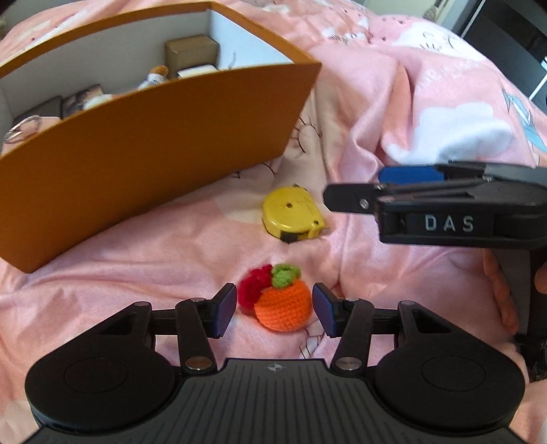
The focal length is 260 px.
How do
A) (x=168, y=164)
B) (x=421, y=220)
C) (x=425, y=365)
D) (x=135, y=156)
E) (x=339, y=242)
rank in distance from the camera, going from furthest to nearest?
(x=339, y=242) → (x=168, y=164) → (x=135, y=156) → (x=421, y=220) → (x=425, y=365)

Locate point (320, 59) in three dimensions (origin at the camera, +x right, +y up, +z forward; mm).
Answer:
(62, 225, 282)

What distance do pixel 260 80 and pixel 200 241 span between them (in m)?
0.14

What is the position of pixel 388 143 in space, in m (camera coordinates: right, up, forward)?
(0.116, 0.086, 0.232)

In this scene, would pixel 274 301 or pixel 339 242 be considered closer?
pixel 274 301

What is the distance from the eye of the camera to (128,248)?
18.3 centimetres

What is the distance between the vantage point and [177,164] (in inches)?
7.24

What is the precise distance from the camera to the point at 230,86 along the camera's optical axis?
0.488 ft

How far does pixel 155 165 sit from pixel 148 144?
2.3cm

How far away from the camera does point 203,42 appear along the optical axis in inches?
10.32

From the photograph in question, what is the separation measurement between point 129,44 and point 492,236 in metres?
0.39

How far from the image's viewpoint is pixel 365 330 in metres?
0.08

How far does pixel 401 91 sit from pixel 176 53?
0.904ft

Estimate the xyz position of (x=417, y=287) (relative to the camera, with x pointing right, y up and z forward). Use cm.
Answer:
(12.3, -5.1, 19.1)

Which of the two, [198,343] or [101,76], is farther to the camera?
[101,76]

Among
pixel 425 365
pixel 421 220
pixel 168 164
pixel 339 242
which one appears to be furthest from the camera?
pixel 339 242

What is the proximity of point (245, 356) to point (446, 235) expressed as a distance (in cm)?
15.5

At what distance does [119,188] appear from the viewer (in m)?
0.16

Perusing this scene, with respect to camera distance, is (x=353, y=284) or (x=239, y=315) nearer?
(x=239, y=315)

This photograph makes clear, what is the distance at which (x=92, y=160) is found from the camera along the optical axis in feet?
0.41

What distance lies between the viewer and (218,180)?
23.8 centimetres

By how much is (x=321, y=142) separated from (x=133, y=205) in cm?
20.9

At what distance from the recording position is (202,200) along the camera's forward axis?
22.1 cm
